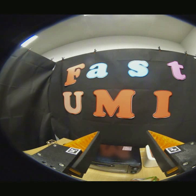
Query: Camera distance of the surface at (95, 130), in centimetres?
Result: 99.0
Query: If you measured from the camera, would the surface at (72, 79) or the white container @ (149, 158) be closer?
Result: white container @ (149, 158)
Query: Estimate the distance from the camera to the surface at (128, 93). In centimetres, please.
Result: 88.3
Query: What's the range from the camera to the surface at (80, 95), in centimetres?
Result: 111.4
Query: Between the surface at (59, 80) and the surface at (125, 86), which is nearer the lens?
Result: surface at (125, 86)
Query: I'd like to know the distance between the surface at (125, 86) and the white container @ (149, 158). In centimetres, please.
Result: 79.0
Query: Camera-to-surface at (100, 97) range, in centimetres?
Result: 99.5
